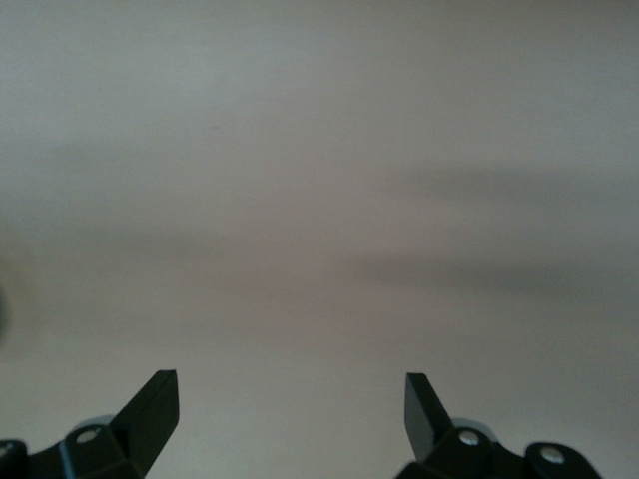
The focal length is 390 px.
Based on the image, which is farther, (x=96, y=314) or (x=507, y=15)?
(x=96, y=314)

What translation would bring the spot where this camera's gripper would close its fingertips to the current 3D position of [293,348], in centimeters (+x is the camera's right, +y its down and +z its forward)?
(-2.5, 7.5, 31.8)

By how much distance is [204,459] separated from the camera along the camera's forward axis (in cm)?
55.8

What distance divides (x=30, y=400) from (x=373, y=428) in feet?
1.64

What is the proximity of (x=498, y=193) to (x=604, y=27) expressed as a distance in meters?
0.17

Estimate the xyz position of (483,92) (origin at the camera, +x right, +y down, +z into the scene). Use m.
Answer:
(0.155, -0.143, 0.368)

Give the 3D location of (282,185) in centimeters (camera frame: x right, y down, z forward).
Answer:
(-4.3, -6.1, 41.9)

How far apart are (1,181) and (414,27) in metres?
0.50

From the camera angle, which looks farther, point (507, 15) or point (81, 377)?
point (81, 377)

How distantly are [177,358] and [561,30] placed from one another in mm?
558

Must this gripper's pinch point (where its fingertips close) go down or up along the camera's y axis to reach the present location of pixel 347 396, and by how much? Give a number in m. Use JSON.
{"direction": "down", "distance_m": 0.140}

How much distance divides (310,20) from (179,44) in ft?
0.44

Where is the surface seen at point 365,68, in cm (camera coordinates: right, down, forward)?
(4.3, -16.8, 37.4)

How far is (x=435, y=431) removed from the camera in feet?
0.37

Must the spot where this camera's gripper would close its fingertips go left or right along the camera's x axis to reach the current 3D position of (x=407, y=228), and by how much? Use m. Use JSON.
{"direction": "right", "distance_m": 0.103}

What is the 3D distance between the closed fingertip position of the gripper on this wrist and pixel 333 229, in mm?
274

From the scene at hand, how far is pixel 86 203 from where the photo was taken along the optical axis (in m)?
0.45

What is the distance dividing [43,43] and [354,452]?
611mm

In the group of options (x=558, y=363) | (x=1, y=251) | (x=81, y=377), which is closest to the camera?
(x=558, y=363)

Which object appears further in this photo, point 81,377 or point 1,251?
point 81,377

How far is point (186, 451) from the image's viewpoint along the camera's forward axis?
55.7 cm

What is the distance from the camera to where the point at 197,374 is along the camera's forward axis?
51.2 centimetres

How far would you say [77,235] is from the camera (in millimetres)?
468

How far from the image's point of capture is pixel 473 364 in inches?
18.04

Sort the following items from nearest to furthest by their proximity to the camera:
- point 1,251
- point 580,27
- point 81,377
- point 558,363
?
point 580,27
point 558,363
point 1,251
point 81,377

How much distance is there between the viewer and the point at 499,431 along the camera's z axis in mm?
484

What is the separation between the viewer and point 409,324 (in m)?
0.45
